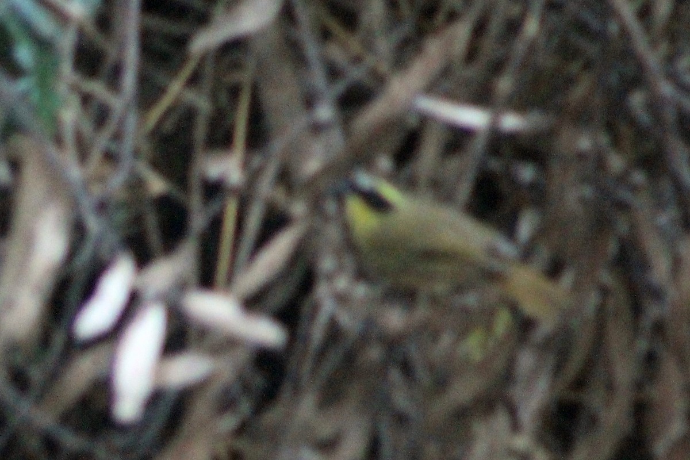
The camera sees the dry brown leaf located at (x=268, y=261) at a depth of 83.2 cm.
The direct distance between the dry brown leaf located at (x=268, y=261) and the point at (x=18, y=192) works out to 11.2 cm.
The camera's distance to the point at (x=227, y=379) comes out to 81.8 cm.
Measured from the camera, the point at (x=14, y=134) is 83.1 cm away.
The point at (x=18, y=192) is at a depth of 81.8 cm.
